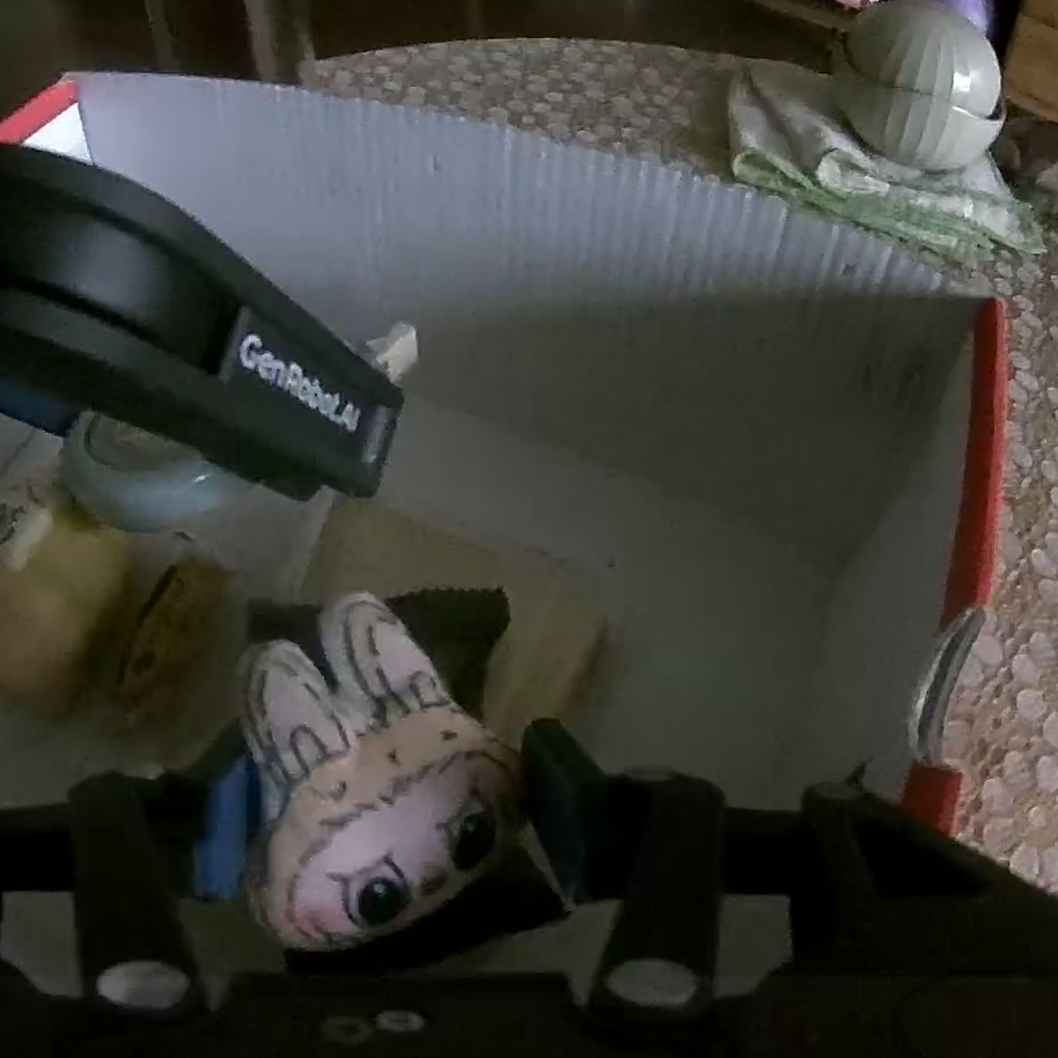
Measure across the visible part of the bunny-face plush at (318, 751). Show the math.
Real size ≈ 4.8 cm
Edge pixels: (244, 659), (442, 904)
Apparent size = √((442 − 244)² + (904 − 659)²) = 315 px
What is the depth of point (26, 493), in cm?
21.5
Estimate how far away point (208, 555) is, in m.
0.253
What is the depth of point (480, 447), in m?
0.273
